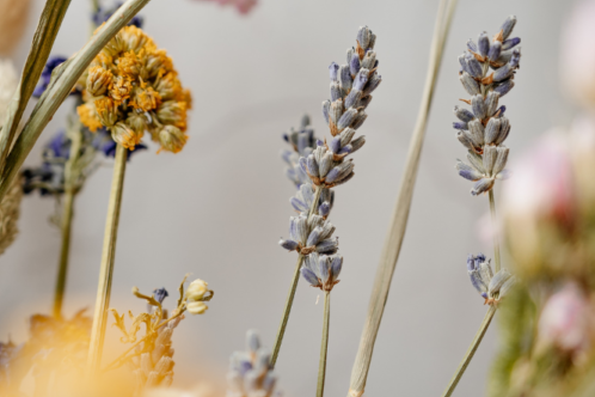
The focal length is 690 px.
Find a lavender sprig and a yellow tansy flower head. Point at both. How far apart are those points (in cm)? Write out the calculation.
Lavender sprig: pixel (484, 105), depth: about 11.8 cm
Yellow tansy flower head: pixel (135, 93), depth: about 12.7 cm
Difference across the image: about 6.2 cm
Depth difference = 12.7 - 11.8 = 0.9 cm
Total distance = sqrt(difference across the image^2 + depth difference^2) = sqrt(6.2^2 + 0.9^2) = 6.3 cm
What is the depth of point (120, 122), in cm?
12.7
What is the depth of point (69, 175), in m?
0.165
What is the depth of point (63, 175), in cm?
16.8
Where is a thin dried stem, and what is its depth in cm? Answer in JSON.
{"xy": [106, 262], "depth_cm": 12.5}
